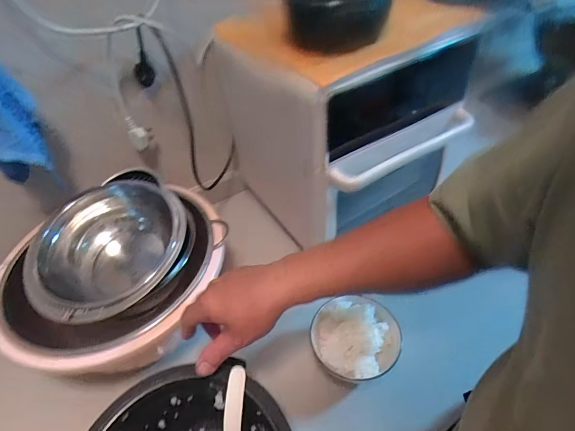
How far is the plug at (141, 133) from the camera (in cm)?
60.5
